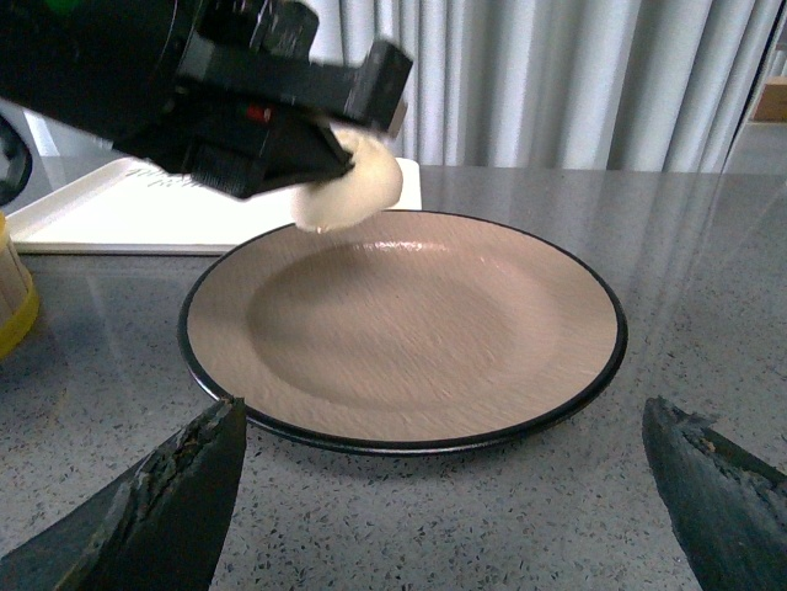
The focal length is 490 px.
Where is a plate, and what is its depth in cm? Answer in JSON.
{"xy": [402, 333], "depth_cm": 28.4}
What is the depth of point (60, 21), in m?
0.133
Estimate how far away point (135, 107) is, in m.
0.156
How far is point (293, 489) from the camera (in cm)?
20.9
